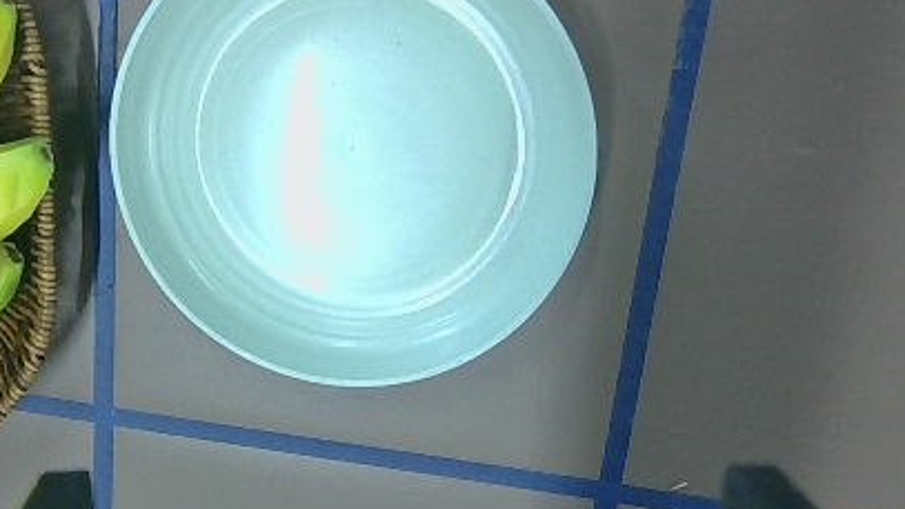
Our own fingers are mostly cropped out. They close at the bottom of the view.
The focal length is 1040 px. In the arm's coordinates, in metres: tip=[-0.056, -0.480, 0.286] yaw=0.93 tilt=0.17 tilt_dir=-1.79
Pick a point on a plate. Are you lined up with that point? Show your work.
Plate: pixel (354, 141)
Going straight down, the gripper lands at: (480, 147)
Gap right in the image ~ -0.053 m
Gap up in the image ~ 0.002 m
Image right, in the arm's axes = (cos(yaw), sin(yaw)) = (cos(0.93), sin(0.93)) = (0.598, 0.802)
Image up, in the arm's axes = (-sin(yaw), cos(yaw)) = (-0.802, 0.598)
Move = gap right * image right + gap up * image up = -0.053 * (0.598, 0.802) + 0.002 * (-0.802, 0.598) = (-0.033, -0.041) m
Target = tip + move = (-0.056, -0.480) + (-0.033, -0.041) = (-0.089, -0.521) m
Distance to move = sqrt((-0.033)**2 + (-0.041)**2) = 0.053 m
Lined up (within 0.02 m)? 0.053 >= 0.02, so no
